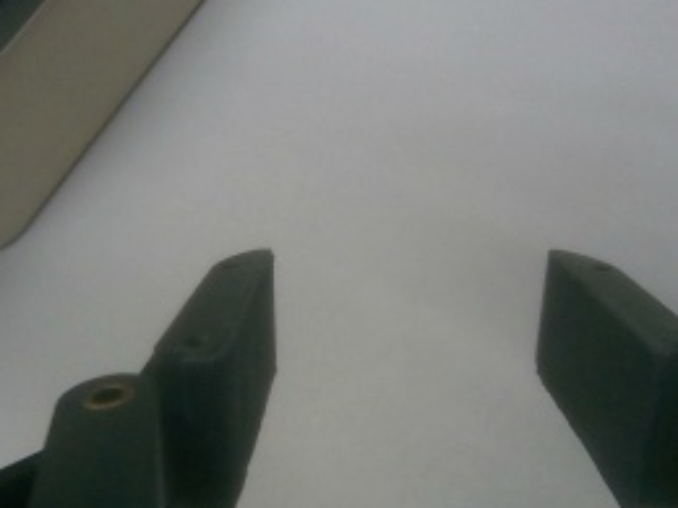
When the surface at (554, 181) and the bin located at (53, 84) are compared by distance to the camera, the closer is the surface at (554, 181).
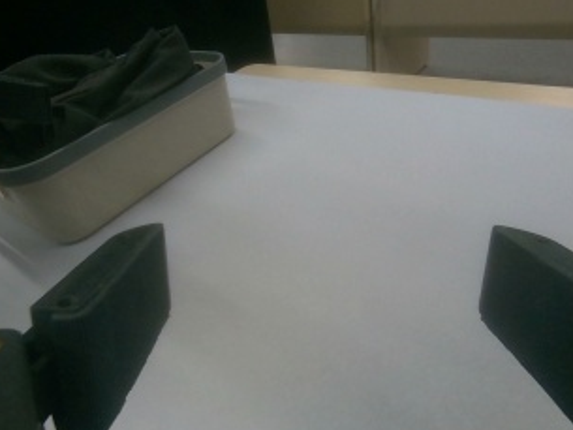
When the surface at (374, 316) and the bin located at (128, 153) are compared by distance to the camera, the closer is the surface at (374, 316).
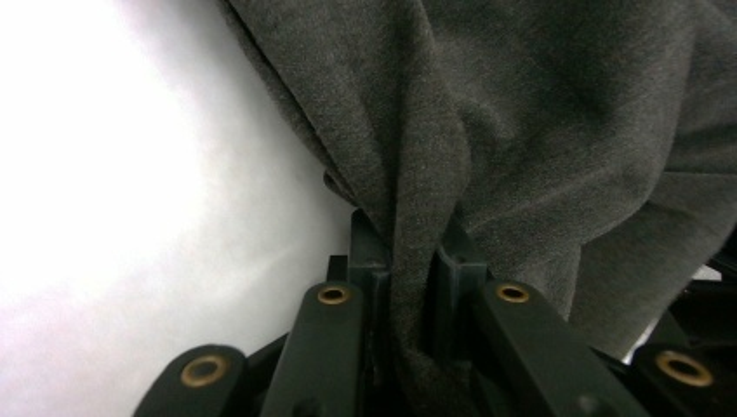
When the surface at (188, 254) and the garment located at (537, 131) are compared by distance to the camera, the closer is the surface at (188, 254).
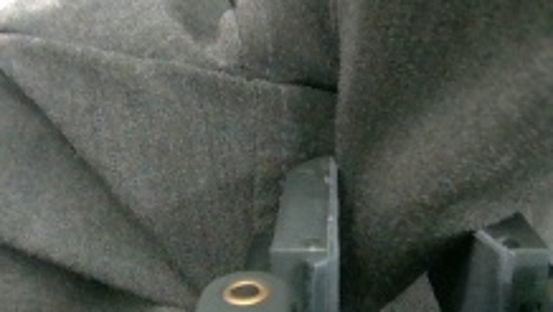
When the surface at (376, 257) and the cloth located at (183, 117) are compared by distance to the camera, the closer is the surface at (376, 257).
